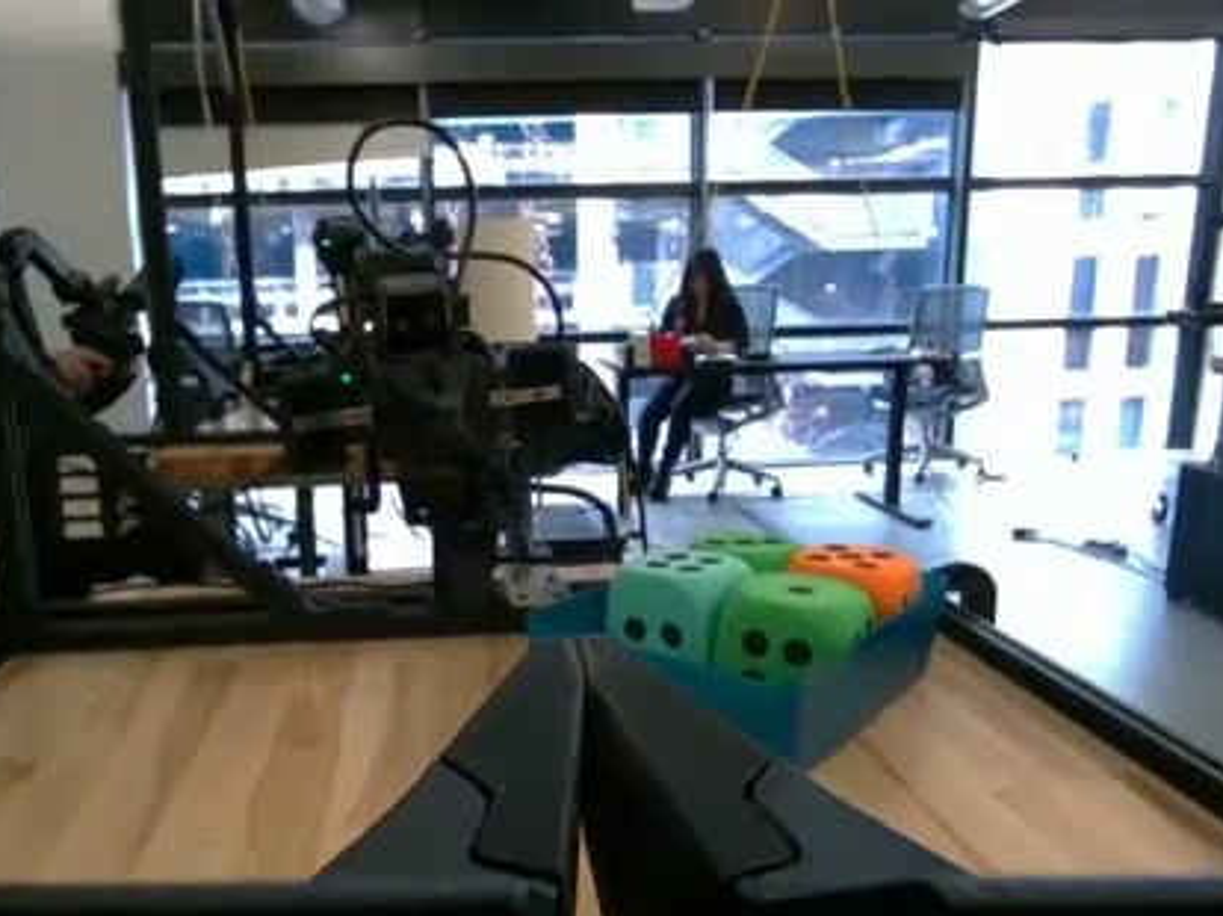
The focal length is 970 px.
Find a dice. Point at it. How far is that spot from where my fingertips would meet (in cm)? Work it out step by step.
Where the fingertips would meet: pixel (592, 694), depth: about 10.9 cm
Dice: pixel (672, 586), depth: about 61.5 cm
Forward = object depth - fingertip depth = 61.5 - 10.9 = 50.6 cm
Right of the fingertips: about 10.0 cm
Down from the fingertips: about 1.8 cm
Straight-line distance = sqrt(forward^2 + right^2 + down^2) = sqrt(50.6^2 + 10.0^2 + 1.8^2) = 51.6 cm
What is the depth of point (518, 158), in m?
4.681
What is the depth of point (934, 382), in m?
4.697
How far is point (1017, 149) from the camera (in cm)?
466.2
